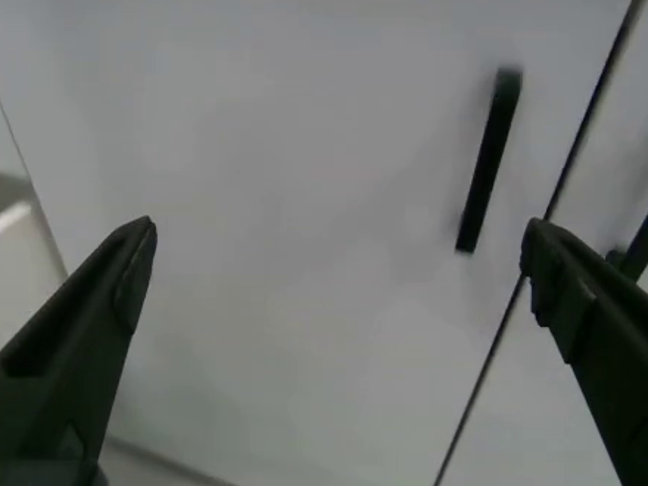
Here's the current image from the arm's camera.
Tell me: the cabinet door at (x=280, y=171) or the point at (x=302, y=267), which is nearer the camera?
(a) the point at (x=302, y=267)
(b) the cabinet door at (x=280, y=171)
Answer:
(b)
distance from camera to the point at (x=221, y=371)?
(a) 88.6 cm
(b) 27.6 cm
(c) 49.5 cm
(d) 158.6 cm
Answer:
(c)
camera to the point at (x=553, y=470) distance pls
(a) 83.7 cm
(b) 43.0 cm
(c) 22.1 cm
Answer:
(b)
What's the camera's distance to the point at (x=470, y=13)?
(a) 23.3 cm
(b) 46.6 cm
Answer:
(a)
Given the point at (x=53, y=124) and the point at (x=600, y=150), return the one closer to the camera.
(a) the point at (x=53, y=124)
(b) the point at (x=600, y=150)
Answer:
(b)
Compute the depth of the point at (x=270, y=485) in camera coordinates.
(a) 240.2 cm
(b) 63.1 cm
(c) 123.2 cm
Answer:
(b)
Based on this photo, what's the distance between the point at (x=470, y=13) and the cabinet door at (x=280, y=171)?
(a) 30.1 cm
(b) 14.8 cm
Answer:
(b)
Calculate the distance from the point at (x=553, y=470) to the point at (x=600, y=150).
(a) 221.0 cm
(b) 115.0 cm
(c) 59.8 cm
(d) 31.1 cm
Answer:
(d)
